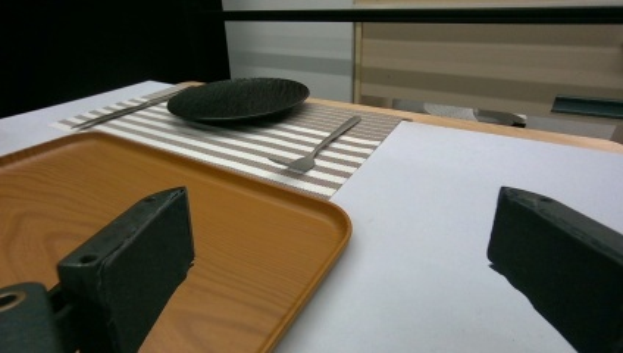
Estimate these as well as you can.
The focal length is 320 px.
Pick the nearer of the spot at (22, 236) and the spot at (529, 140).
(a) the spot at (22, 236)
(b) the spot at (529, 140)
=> a
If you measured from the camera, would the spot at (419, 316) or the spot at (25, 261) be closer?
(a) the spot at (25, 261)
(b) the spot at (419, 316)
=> b
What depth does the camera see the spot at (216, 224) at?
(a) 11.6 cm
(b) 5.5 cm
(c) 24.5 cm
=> c
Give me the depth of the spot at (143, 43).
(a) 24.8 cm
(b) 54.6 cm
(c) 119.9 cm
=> c
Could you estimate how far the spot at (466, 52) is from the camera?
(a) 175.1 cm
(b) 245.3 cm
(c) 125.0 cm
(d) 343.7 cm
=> c
